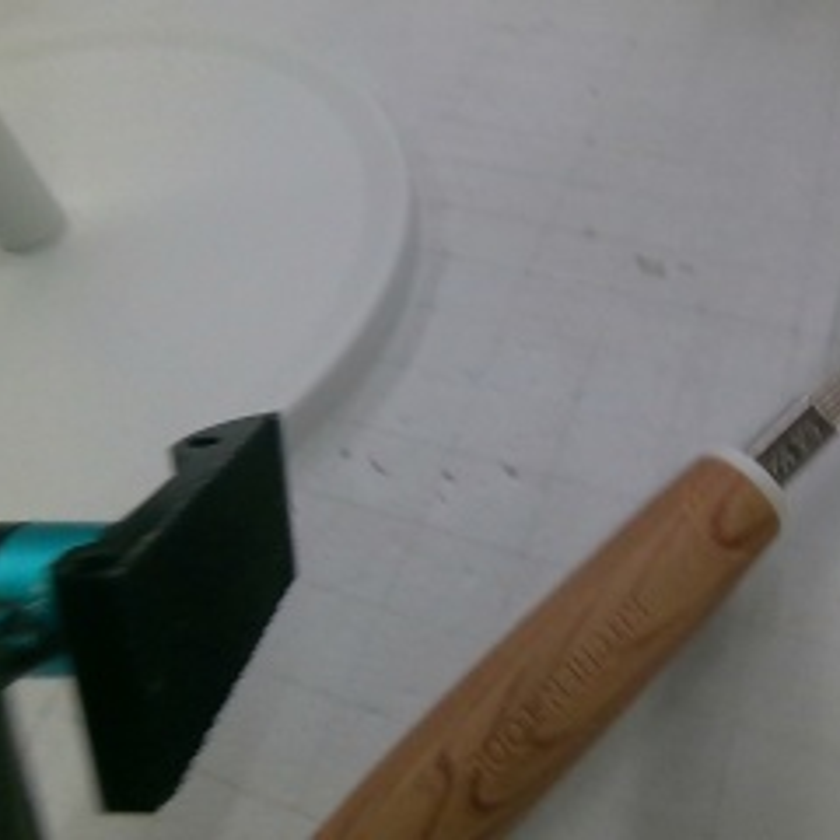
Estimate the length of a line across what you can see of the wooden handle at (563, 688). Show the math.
Actual size ≈ 2.3 cm
Opposite edges: (510, 635), (604, 729)
Size in the image = √((604 − 510)² + (729 − 635)²) = 133 px
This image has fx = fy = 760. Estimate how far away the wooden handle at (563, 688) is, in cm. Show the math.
Depth = focal length × actual size / size in the image = 760 × 2.3 / 133 = 13.1 cm
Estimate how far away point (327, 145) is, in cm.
22.7
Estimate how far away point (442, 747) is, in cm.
12.5
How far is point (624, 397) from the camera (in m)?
0.185
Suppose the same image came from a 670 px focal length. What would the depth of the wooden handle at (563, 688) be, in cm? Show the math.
Depth = focal length × actual size / size in the image = 670 × 2.3 / 133 = 11.6 cm
